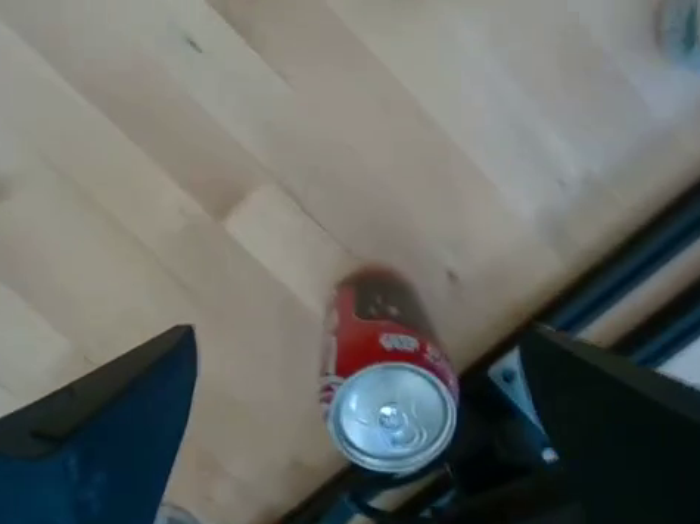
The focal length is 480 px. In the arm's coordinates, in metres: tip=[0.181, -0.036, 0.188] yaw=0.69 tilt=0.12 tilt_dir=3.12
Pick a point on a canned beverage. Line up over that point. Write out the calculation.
Canned beverage: at (386, 377)
Where the gripper would land: (364, 205)
Error right in the image ≈ 0.011 m
Error up in the image ≈ -0.053 m
Image right, in the arm's axes = (cos(yaw), sin(yaw)) = (cos(0.69), sin(0.69)) = (0.771, 0.637)
Image up, in the arm's axes = (-sin(yaw), cos(yaw)) = (-0.637, 0.771)
Move = error right × image right + error up × image up = 0.011 × (0.771, 0.637) + (-0.053) × (-0.637, 0.771) = (0.042, -0.034) m
Target = tip + move = (0.181, -0.036) + (0.042, -0.034) = (0.223, -0.070) m
Distance to move = √(0.042² + (-0.034)²) = 0.054 m
Lined up to begin with (within 0.02 m)? 0.054 ≥ 0.02, so no
